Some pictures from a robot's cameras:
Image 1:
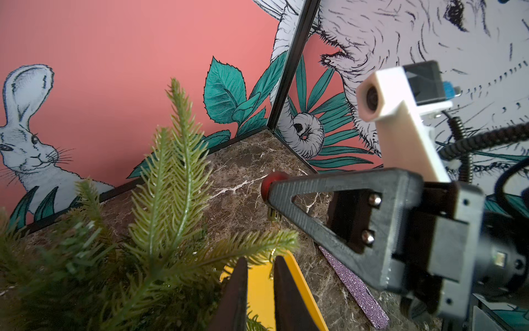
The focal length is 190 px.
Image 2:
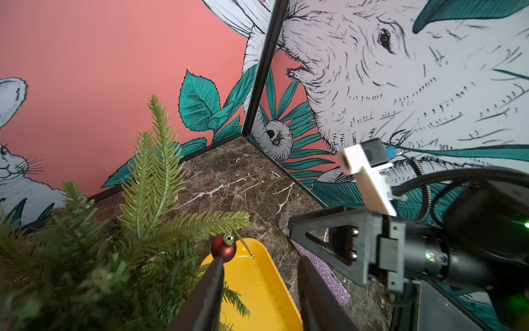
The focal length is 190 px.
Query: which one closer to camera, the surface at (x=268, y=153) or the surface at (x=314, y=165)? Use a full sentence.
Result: In this photo, of the surface at (x=268, y=153) and the surface at (x=314, y=165), the one closer to the camera is the surface at (x=314, y=165).
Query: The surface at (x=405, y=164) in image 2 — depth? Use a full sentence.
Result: The distance from the camera to the surface at (x=405, y=164) in image 2 is 0.511 metres.
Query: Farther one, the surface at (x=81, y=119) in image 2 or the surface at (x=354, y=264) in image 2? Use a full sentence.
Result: From the camera's viewpoint, the farther of the surface at (x=81, y=119) in image 2 and the surface at (x=354, y=264) in image 2 is the surface at (x=81, y=119) in image 2.
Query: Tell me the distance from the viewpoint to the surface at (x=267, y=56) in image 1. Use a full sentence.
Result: From the lens, the surface at (x=267, y=56) in image 1 is about 0.586 metres away.
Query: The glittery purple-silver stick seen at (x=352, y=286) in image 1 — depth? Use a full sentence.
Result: Seen from the camera, the glittery purple-silver stick seen at (x=352, y=286) in image 1 lies at a depth of 0.427 metres.
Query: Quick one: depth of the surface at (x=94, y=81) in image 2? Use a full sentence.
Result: The estimated depth of the surface at (x=94, y=81) in image 2 from the camera is 0.370 metres.
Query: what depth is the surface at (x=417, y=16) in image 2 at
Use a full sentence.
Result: The scene depth at the surface at (x=417, y=16) in image 2 is 0.396 metres.
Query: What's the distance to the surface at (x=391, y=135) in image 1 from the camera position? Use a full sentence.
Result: The scene depth at the surface at (x=391, y=135) in image 1 is 0.136 metres.
